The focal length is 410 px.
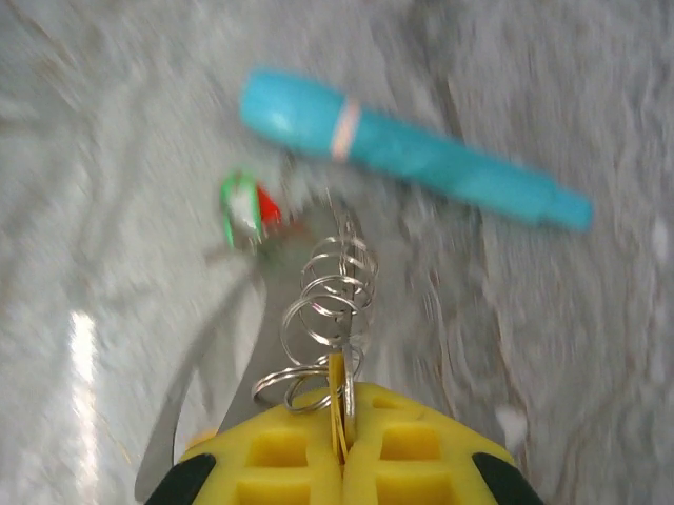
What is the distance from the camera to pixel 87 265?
231mm

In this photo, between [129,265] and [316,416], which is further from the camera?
[129,265]

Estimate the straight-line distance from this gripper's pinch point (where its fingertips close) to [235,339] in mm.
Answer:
147

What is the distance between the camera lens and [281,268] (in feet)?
0.806

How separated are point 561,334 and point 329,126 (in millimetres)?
192

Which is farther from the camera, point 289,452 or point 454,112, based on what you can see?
point 454,112

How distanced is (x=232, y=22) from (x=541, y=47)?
255 millimetres

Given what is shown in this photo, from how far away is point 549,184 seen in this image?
256 millimetres

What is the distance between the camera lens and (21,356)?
0.210 metres

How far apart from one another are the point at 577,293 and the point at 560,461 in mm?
103

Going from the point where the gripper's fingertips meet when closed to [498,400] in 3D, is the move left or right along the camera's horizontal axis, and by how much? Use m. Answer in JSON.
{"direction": "right", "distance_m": 0.091}

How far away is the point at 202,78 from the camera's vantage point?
0.944ft

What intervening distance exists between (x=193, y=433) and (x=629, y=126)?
1.247 ft

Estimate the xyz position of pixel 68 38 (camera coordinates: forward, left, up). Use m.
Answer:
(0.285, 0.189, 0.150)

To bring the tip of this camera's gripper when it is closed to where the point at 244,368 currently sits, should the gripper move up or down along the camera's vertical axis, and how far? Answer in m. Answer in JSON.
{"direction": "down", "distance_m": 0.028}

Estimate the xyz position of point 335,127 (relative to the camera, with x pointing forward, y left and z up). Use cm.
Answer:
(24.5, 0.2, 7.5)

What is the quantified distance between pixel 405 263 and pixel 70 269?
195 mm

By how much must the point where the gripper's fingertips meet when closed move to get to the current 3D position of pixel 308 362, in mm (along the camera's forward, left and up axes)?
(146, 19, -28)

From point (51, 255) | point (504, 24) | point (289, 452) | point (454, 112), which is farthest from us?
point (504, 24)

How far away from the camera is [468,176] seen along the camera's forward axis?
0.833ft

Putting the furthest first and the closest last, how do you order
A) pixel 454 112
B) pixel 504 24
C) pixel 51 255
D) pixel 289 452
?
pixel 504 24, pixel 454 112, pixel 51 255, pixel 289 452

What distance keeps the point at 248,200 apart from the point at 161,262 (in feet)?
0.206

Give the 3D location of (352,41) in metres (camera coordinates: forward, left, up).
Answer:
(0.319, -0.011, 0.165)

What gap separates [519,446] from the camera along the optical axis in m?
0.227

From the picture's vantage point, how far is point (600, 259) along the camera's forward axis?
277 millimetres

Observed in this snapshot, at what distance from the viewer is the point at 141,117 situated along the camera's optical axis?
0.886ft

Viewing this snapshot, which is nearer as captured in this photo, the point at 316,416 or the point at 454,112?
the point at 316,416
